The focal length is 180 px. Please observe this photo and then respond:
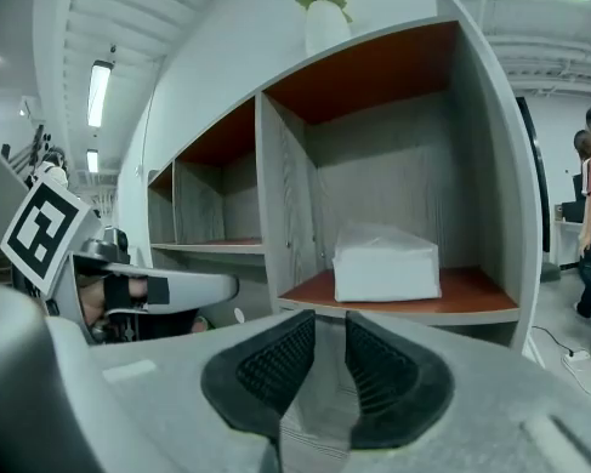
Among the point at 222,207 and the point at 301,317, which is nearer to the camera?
the point at 301,317

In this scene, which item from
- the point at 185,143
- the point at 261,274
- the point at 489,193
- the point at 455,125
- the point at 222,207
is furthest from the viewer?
the point at 185,143

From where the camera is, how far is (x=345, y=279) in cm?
17.5

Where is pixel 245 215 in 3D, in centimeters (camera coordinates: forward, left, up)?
(44.8, 12.2, 5.1)

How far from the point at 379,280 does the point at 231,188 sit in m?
0.436

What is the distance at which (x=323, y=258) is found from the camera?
317mm

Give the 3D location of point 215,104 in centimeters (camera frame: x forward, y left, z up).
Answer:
(50.1, 27.5, 41.4)

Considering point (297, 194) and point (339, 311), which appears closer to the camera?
point (339, 311)

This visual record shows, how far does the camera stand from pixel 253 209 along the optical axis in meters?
0.428

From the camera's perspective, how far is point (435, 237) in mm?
210

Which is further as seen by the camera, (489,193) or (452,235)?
(452,235)

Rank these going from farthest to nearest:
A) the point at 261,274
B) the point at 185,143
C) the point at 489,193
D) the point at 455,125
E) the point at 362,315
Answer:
the point at 185,143 > the point at 261,274 > the point at 455,125 > the point at 489,193 > the point at 362,315

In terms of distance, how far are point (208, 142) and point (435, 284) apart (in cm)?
43.2

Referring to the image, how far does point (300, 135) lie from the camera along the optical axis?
0.277 metres

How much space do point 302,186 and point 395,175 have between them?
142mm

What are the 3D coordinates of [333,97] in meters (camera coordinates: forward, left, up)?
(0.219, -0.048, 0.201)

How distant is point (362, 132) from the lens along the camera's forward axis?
0.253 metres

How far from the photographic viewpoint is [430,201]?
0.209 meters

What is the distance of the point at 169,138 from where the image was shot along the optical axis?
30.65 inches

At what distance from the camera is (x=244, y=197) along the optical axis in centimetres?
44.4

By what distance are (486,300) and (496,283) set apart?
0.136 ft

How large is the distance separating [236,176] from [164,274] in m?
0.385

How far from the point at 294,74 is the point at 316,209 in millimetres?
201
